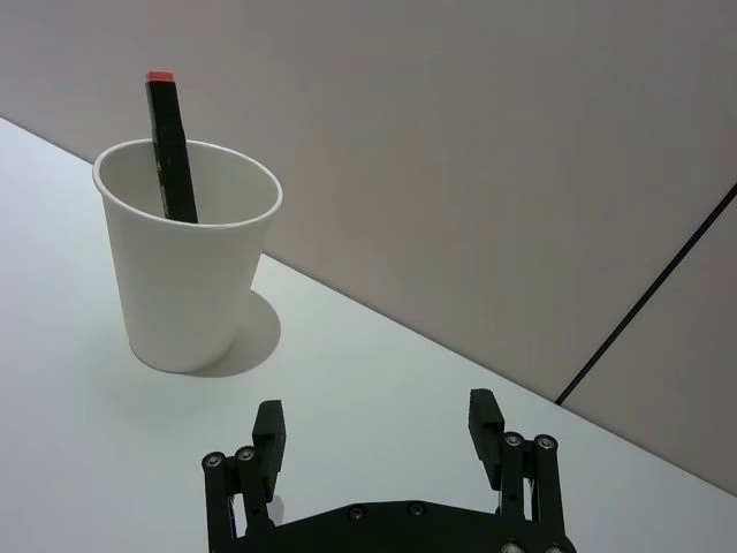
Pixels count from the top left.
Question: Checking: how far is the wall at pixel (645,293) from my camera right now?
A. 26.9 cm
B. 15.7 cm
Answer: A

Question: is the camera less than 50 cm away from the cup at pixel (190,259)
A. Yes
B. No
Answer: A

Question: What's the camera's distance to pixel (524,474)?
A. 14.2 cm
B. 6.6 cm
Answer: A

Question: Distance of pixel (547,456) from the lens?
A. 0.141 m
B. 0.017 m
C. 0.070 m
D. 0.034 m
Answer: A

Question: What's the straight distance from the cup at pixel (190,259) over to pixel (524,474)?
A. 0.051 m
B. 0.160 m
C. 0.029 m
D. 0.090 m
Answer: B

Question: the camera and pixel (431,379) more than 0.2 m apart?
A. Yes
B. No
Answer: A

